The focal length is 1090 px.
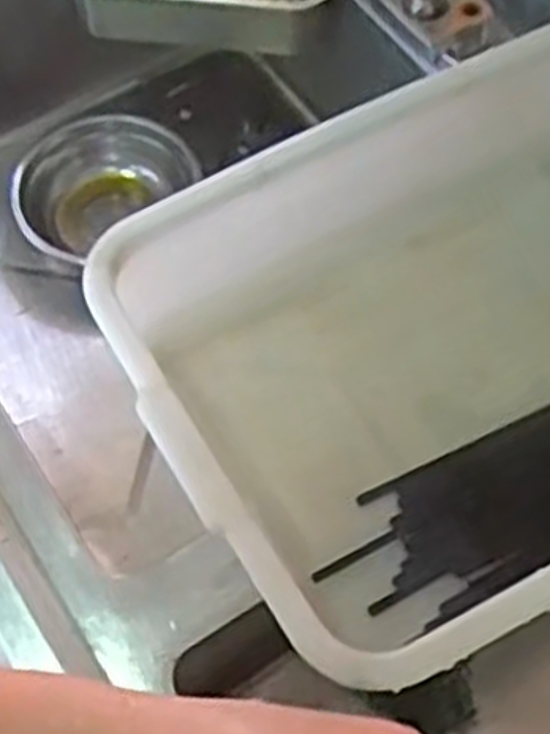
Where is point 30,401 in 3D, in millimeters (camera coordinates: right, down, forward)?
(-197, 27, 865)

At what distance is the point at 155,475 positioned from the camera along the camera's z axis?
33.07 inches

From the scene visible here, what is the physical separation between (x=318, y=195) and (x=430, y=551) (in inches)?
8.96

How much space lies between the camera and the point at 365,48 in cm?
91.0

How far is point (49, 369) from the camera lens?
89.0cm

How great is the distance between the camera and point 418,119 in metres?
0.684

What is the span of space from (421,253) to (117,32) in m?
0.340

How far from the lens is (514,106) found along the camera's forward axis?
0.714 m

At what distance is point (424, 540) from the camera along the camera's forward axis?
2.083ft

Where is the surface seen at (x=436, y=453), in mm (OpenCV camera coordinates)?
(97, 52, 661)

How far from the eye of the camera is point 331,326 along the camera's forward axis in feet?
2.328

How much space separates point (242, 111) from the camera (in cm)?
101.7

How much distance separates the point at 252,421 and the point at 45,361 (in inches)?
11.45

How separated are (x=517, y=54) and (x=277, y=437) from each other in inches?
11.18

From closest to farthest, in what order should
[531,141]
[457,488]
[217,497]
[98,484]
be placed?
[217,497]
[457,488]
[531,141]
[98,484]

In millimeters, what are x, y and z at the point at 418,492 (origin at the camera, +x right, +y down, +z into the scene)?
(84, 74, 648)

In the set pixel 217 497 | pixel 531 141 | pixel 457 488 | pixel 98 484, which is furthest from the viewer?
pixel 98 484

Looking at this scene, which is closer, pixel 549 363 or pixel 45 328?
pixel 549 363

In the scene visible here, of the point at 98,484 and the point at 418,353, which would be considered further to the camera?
the point at 98,484

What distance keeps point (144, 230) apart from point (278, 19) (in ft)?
1.073

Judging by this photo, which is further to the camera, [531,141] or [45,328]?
[45,328]

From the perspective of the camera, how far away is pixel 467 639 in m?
0.513

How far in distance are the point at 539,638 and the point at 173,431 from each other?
0.400 m
